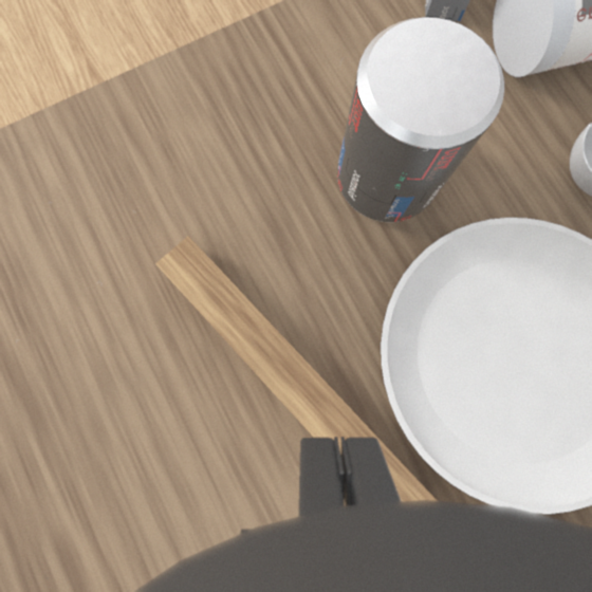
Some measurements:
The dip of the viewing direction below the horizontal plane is 79°.
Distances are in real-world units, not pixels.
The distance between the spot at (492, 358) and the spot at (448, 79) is 0.178 m.
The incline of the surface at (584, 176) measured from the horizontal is 82°.
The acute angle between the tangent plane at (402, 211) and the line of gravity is 0°.
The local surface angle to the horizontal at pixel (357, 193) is 90°.
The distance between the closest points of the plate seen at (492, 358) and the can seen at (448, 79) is 0.024 m.
